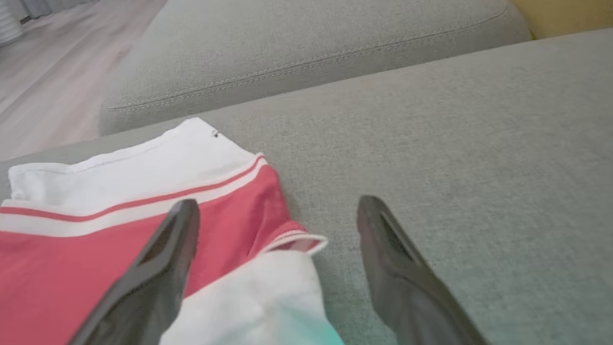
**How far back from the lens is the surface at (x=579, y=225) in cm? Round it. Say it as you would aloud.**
sixteen centimetres

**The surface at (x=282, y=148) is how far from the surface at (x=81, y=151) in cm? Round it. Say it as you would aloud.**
seventeen centimetres

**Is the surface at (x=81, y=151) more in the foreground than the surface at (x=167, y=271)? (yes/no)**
no

